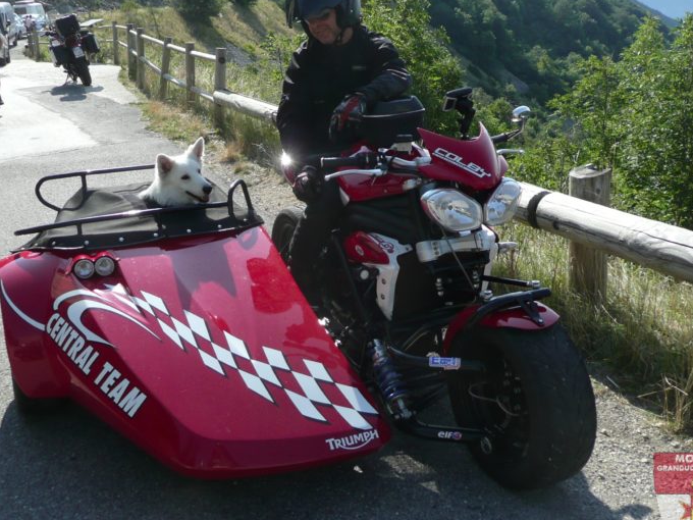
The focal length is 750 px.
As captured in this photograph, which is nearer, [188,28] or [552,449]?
[552,449]

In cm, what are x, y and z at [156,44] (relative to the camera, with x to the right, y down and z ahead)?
(-399, -452, 1563)

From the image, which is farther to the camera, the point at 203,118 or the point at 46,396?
the point at 203,118

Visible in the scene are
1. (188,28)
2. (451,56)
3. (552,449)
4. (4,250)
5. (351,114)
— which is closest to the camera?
(552,449)

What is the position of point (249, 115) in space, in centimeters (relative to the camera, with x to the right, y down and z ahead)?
(-121, -179, 928)

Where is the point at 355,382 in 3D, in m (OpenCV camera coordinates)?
(0.03, 0.50, 3.06)

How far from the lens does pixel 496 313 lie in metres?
2.97

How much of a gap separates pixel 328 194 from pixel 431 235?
532 mm

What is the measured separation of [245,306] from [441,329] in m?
0.91

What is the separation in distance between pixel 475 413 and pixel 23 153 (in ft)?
30.2

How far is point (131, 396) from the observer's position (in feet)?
9.26

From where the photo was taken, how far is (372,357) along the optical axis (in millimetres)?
3234

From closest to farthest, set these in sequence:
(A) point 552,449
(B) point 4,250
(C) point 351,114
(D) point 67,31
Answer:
(A) point 552,449 → (C) point 351,114 → (B) point 4,250 → (D) point 67,31

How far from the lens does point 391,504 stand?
9.67 feet

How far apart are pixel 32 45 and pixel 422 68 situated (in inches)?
978

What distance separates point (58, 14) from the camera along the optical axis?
182ft

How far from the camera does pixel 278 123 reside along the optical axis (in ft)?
13.8

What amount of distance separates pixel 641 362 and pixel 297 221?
204cm

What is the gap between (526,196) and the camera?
4.55 meters

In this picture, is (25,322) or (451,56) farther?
(451,56)

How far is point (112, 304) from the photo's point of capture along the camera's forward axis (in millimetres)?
3090

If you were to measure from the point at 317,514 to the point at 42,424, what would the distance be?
1.50 meters

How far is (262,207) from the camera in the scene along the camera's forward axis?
7.45m
